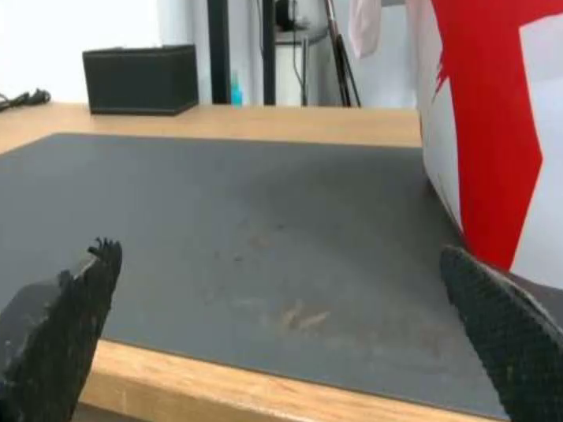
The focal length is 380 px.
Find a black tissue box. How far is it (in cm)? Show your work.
Position in the image: (143, 80)
Edges: (87, 84), (196, 79)
Size in pixels = sqrt((196 - 87)^2 + (84 - 79)^2) = 109 px
Real size ≈ 22.8 cm
Depth = focal length * real size / size in pixels = 380 * 22.8 / 109 = 79.5 cm
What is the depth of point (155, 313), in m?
0.270
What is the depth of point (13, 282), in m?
0.307
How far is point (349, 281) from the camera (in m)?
0.292
